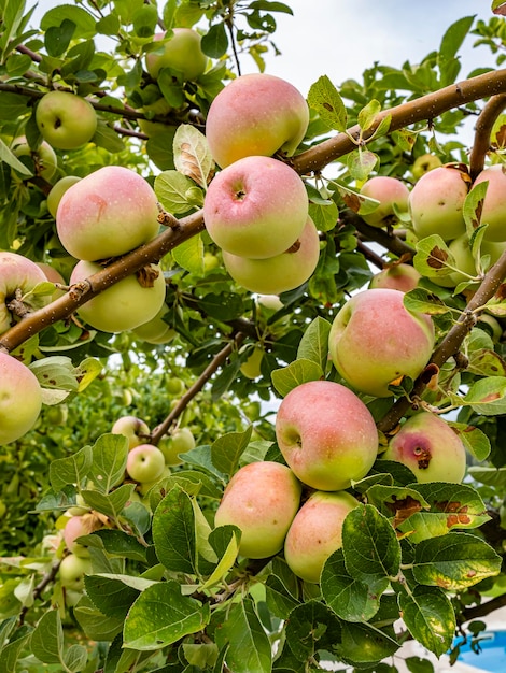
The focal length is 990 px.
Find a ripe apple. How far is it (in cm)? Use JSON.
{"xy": [326, 434], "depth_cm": 70.8}
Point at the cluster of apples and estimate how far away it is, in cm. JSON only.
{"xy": [259, 185], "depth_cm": 71.5}
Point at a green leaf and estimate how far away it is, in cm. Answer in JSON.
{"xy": [176, 532], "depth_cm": 68.3}
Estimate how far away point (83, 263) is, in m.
0.82
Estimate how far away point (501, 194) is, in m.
0.88
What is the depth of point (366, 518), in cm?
63.6
